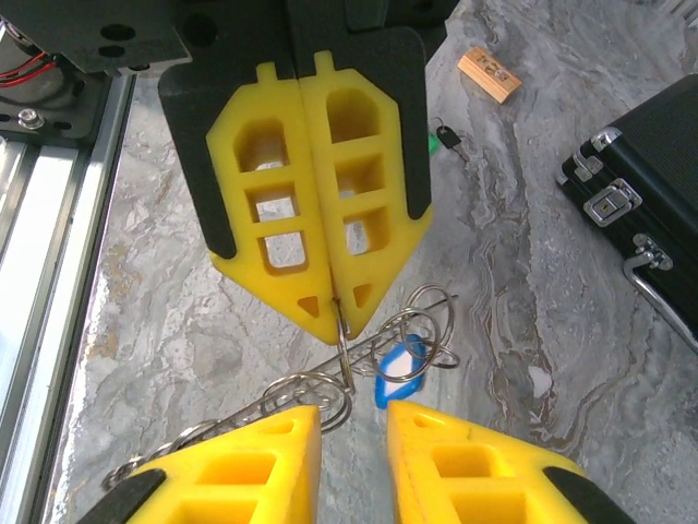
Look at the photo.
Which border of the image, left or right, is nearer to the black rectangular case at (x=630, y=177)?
Right.

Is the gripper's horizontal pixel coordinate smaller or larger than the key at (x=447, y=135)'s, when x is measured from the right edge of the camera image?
Larger.

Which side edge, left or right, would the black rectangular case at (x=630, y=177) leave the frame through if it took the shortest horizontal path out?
Right.

